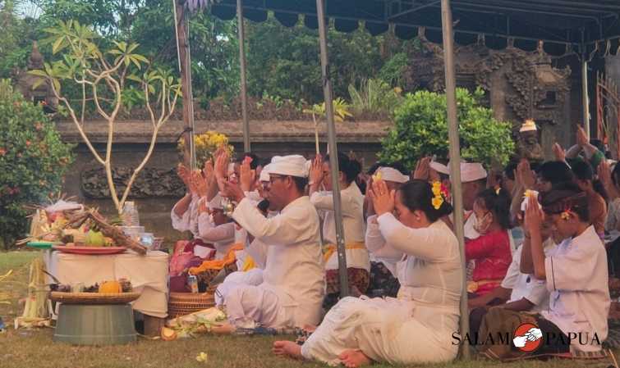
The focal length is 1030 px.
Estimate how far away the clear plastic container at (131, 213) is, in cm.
1007.4
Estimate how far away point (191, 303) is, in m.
8.219
